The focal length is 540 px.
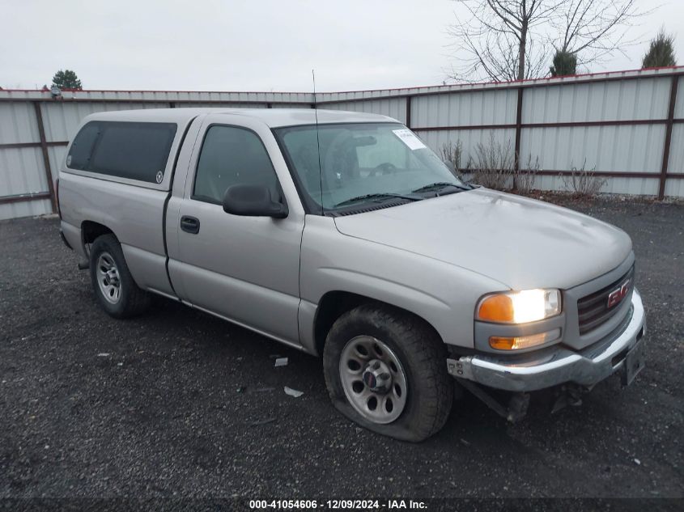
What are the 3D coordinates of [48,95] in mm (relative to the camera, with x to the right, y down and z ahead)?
(-6495, -3553, 11961)

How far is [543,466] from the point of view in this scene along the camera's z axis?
114 inches

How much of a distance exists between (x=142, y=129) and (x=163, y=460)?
9.34 ft

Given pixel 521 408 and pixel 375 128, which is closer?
pixel 521 408

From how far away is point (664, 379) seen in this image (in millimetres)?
3744

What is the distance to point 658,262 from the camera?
680 cm

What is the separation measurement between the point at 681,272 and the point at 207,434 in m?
5.70

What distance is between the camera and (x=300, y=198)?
3.35 m

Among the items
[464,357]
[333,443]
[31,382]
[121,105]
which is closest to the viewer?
[464,357]

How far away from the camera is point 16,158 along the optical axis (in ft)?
38.9

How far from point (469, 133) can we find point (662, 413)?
11072 millimetres

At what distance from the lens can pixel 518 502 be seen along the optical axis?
8.66 feet

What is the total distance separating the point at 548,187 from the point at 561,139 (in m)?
1.12

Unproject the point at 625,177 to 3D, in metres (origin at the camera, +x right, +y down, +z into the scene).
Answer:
(6.12, -1.70, 11.66)

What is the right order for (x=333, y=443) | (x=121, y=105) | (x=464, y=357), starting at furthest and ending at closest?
(x=121, y=105) > (x=333, y=443) > (x=464, y=357)

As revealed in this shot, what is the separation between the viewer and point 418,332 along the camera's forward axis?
2865 mm

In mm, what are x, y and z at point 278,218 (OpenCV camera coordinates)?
(-393, -232, 3355)

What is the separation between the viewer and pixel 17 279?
6824 millimetres

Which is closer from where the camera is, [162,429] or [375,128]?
[162,429]

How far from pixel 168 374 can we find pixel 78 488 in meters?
1.31

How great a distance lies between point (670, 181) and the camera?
440 inches

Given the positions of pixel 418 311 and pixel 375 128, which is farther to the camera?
pixel 375 128

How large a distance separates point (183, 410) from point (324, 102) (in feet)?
44.8
